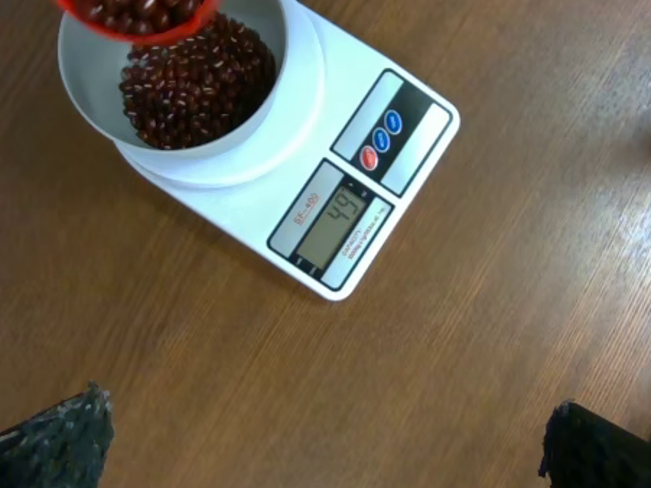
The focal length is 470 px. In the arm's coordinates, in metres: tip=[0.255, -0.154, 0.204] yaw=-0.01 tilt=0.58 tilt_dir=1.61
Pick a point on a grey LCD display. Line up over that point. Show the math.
Grey LCD display: pixel (345, 207)
Where the gripper would land: (343, 352)
Error right in the image ~ 0.001 m
Error up in the image ~ 0.093 m
Image right, in the arm's axes = (cos(yaw), sin(yaw)) = (cos(-0.01), sin(-0.01)) = (1.000, -0.010)
Image up, in the arm's axes = (-sin(yaw), cos(yaw)) = (0.010, 1.000)
Move = error right * image right + error up * image up = 0.001 * (1.000, -0.010) + 0.093 * (0.010, 1.000) = (0.002, 0.093) m
New position = tip + move = (0.255, -0.154) + (0.002, 0.093) = (0.257, -0.061) m
Distance to move = sqrt(0.002**2 + 0.093**2) = 0.093 m
Lined up before moving (within 0.02 m)? 0.093 >= 0.02, so no
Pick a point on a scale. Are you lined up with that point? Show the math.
Scale: pixel (316, 185)
Where the gripper would land: (343, 352)
Error right in the image ~ -0.017 m
Error up in the image ~ 0.106 m
Image right, in the arm's axes = (cos(yaw), sin(yaw)) = (cos(-0.01), sin(-0.01)) = (1.000, -0.010)
Image up, in the arm's axes = (-sin(yaw), cos(yaw)) = (0.010, 1.000)
Move = error right * image right + error up * image up = -0.017 * (1.000, -0.010) + 0.106 * (0.010, 1.000) = (-0.016, 0.106) m
New position = tip + move = (0.255, -0.154) + (-0.016, 0.106) = (0.239, -0.048) m
Distance to move = sqrt((-0.016)**2 + 0.106**2) = 0.107 m
Lined up (within 0.02 m)? 0.107 >= 0.02, so no
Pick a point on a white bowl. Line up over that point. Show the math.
White bowl: pixel (93, 55)
Where the gripper would land: (343, 352)
Error right in the image ~ -0.141 m
Error up in the image ~ 0.167 m
Image right, in the arm's axes = (cos(yaw), sin(yaw)) = (cos(-0.01), sin(-0.01)) = (1.000, -0.010)
Image up, in the arm's axes = (-sin(yaw), cos(yaw)) = (0.010, 1.000)
Move = error right * image right + error up * image up = -0.141 * (1.000, -0.010) + 0.167 * (0.010, 1.000) = (-0.139, 0.168) m
New position = tip + move = (0.255, -0.154) + (-0.139, 0.168) = (0.116, 0.014) m
Distance to move = sqrt((-0.139)**2 + 0.168**2) = 0.218 m
Lined up before moving (within 0.02 m)? 0.218 >= 0.02, so no
